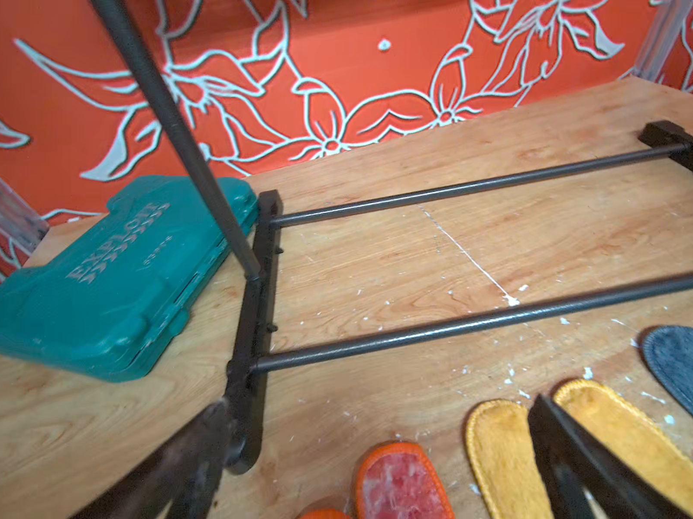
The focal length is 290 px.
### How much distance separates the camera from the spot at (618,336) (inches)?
About 8.0 inches.

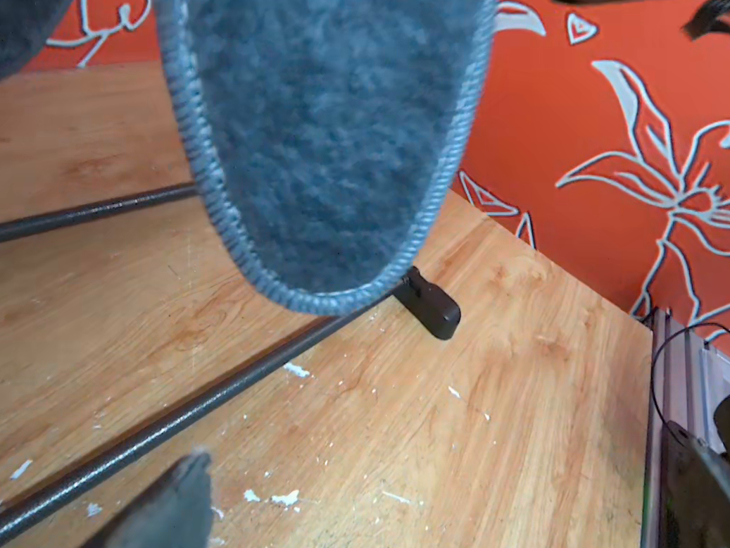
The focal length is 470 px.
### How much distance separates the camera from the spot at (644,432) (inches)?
About 18.0 inches.

